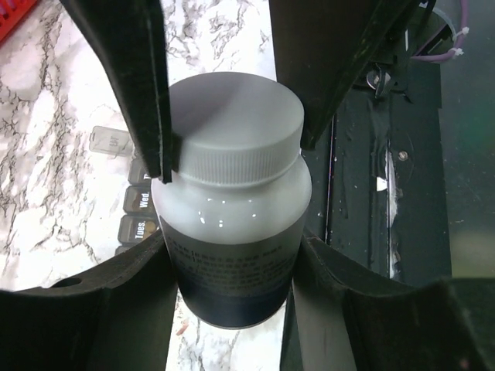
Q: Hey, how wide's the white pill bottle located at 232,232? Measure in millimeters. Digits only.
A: 48
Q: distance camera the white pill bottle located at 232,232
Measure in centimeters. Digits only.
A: 8.4
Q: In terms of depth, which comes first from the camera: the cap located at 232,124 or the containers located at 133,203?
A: cap
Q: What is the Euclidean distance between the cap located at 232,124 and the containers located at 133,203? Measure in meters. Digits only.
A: 0.234
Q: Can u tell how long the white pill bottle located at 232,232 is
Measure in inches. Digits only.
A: 3.5
